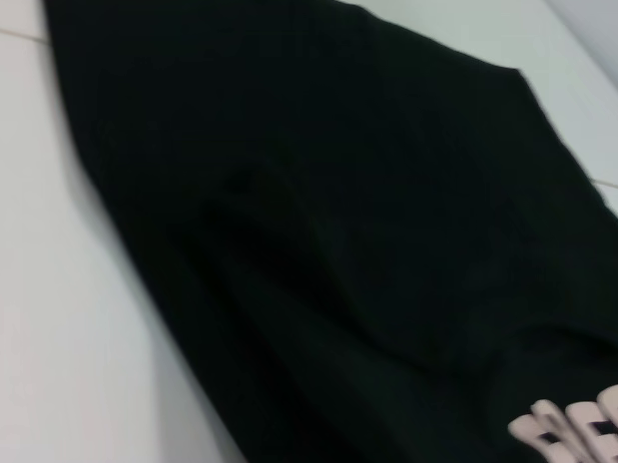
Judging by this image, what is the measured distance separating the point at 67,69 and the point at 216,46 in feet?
0.341

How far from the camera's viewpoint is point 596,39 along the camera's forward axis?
94.9 cm

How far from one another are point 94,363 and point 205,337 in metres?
0.045

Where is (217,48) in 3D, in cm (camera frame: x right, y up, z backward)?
(-5.5, 11.1, -37.0)

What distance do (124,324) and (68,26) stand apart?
0.168 m

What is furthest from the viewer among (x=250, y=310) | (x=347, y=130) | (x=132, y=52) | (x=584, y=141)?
(x=584, y=141)

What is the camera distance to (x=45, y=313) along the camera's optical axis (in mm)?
214

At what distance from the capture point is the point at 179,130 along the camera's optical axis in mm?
310

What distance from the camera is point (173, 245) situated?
0.855 ft

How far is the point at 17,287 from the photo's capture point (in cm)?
21.4

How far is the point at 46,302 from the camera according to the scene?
21.7 cm

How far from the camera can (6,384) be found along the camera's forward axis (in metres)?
0.193

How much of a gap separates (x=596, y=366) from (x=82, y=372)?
0.316 meters

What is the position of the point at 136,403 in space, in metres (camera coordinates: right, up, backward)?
(-0.060, -0.060, -0.213)

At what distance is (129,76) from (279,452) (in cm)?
19.9

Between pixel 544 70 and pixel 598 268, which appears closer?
pixel 598 268

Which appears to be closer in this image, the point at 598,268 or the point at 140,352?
the point at 140,352

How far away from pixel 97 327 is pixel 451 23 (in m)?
0.570

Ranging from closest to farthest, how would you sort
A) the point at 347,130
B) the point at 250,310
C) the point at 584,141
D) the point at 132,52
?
1. the point at 250,310
2. the point at 132,52
3. the point at 347,130
4. the point at 584,141

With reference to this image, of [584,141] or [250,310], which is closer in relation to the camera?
[250,310]

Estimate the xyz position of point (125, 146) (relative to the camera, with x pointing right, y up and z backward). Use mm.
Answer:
(-84, 39, -280)

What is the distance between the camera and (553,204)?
511 mm

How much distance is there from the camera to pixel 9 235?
224 mm
